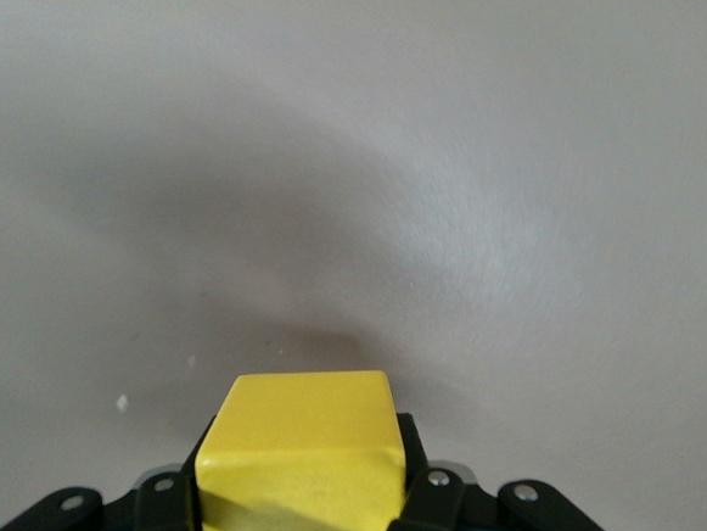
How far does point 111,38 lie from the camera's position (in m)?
0.17

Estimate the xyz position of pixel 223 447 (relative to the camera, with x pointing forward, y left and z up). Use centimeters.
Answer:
(11.2, 3.1, -4.4)

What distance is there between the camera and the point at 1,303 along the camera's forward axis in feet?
0.59

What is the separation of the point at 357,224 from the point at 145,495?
112 millimetres

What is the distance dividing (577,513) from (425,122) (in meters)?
0.13

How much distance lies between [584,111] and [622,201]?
0.123ft

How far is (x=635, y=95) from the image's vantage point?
17.7 cm

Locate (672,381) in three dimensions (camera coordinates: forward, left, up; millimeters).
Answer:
(193, -130, -47)

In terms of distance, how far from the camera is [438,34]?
0.17 meters

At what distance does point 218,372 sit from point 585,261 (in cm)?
15.1

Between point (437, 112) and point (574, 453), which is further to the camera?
point (574, 453)

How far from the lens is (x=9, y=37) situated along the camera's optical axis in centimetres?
16.6

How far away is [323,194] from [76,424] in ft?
0.45

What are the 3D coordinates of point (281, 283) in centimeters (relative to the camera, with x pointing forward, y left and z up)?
(18.3, 2.8, -0.7)

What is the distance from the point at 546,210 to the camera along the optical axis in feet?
0.60

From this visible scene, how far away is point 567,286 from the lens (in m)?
0.19

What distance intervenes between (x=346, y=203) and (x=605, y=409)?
136 millimetres

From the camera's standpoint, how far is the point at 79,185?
6.88 inches

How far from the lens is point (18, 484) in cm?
19.0
